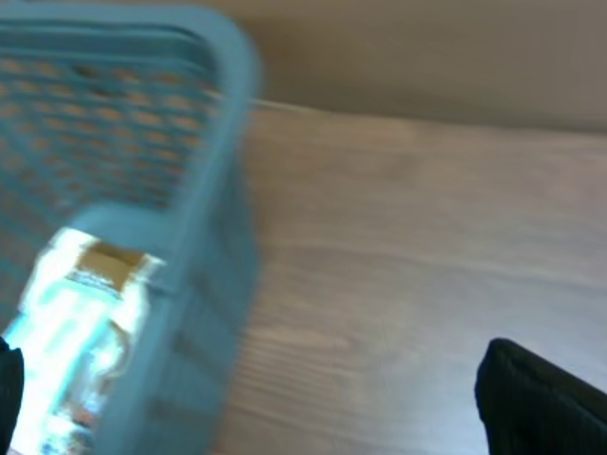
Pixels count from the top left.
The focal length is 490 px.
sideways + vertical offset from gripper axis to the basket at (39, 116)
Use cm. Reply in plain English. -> It's 17.0 centimetres left and 5.6 centimetres down.
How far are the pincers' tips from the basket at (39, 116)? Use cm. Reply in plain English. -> Distance is 38.1 centimetres.
